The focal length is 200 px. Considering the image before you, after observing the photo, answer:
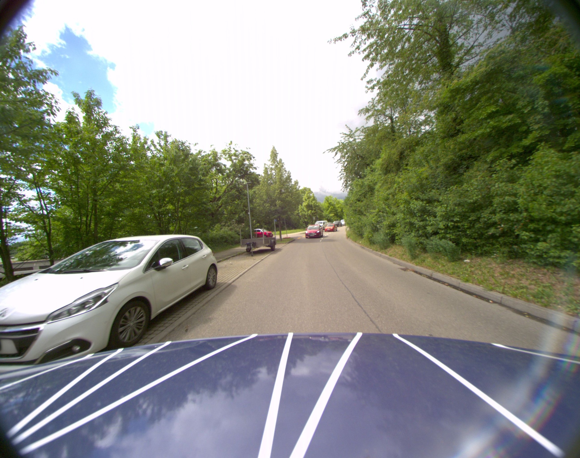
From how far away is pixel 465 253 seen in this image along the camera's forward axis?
603cm

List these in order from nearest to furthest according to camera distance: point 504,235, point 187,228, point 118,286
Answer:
1. point 118,286
2. point 504,235
3. point 187,228

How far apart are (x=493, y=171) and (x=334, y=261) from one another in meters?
6.41

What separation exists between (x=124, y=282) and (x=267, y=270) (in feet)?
18.2

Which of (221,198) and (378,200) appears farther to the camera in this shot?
(221,198)

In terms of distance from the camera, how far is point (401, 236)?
878cm

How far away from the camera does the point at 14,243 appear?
6.70 meters

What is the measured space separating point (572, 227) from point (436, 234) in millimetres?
3249

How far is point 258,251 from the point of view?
47.6ft

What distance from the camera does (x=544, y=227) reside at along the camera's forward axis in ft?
12.0

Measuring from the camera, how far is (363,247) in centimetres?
1366

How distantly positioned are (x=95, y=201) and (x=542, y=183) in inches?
459

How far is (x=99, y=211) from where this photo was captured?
25.5 ft

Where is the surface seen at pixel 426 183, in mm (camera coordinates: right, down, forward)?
(5272, -1859, 7944)

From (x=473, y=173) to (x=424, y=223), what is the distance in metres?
1.98

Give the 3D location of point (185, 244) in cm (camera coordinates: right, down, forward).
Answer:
(-240, 31, 462)

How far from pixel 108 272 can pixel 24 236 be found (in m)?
6.95

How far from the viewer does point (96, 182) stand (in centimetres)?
686

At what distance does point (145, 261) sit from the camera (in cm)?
331

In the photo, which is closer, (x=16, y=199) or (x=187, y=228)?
(x=16, y=199)

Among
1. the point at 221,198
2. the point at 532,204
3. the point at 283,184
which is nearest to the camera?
the point at 532,204

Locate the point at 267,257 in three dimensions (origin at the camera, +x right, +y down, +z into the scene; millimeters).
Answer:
(-1320, 1461, 11441)

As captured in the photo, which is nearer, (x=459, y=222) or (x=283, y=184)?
(x=459, y=222)
